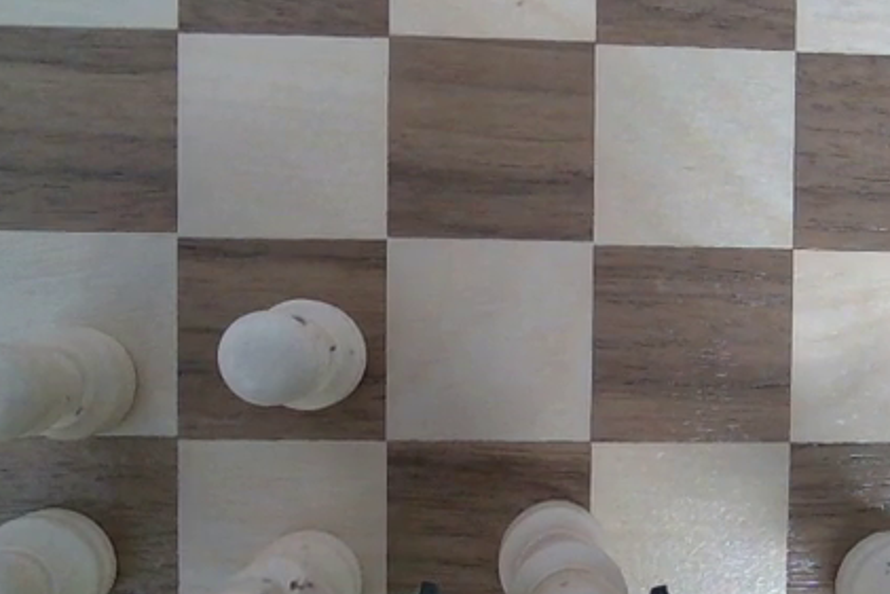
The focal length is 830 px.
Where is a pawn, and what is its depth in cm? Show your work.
Pixel: (62, 383)
Opposite edges: (40, 340), (43, 435)
Apparent size = √((43 − 40)² + (435 − 340)²) = 95 px
Physical size ≈ 1.2 cm
Distance from the camera = focal length × physical size / apparent size = 830 × 1.2 / 95 = 10.5 cm
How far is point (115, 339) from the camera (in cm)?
12.1
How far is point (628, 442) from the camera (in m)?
0.12
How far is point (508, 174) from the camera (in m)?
0.12
